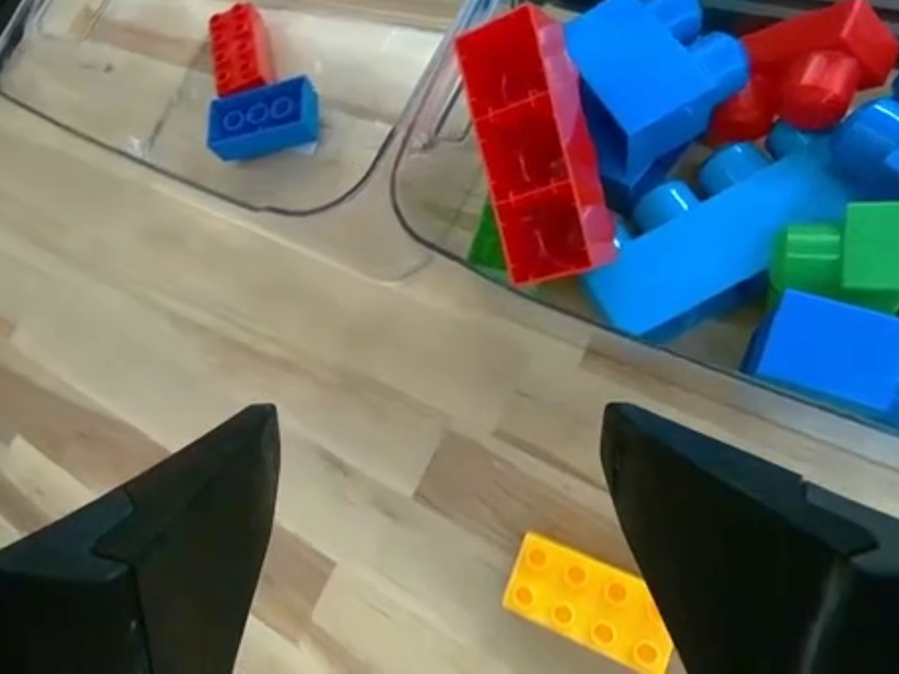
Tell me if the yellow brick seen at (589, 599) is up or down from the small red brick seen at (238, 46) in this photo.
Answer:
Down
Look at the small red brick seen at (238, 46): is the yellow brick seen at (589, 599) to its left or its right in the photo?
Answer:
Right
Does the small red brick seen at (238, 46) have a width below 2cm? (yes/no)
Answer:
No
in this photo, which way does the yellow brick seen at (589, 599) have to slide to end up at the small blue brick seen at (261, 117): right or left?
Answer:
Left
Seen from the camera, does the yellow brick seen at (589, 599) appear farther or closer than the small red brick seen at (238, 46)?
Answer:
Closer
